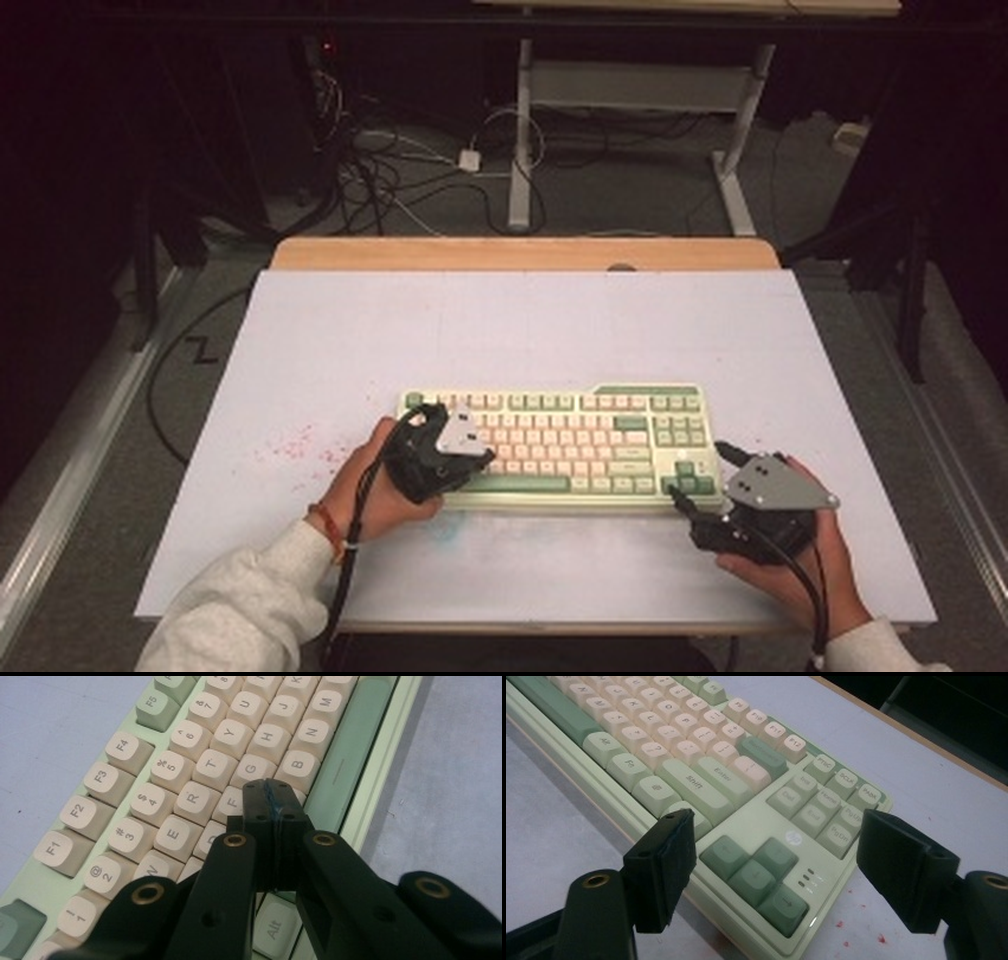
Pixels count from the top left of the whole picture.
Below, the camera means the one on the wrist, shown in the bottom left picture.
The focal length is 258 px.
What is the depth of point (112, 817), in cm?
12.5
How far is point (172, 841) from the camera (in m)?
0.114
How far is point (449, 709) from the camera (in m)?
0.147
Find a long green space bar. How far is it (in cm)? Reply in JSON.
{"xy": [346, 759], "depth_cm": 11.6}
